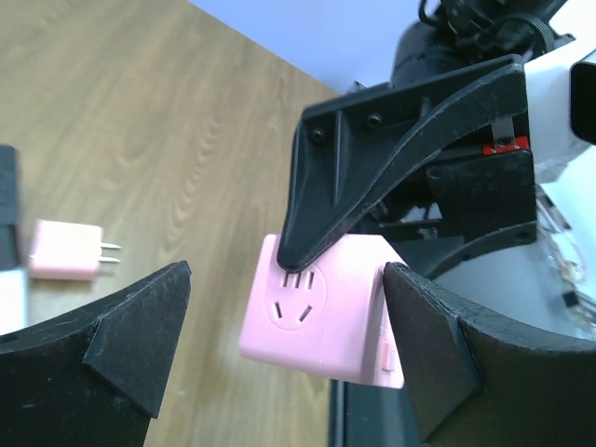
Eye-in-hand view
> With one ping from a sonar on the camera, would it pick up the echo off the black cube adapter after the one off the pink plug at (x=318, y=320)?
Yes
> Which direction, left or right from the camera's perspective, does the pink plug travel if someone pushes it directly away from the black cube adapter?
Right
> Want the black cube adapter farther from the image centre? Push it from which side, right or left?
Right
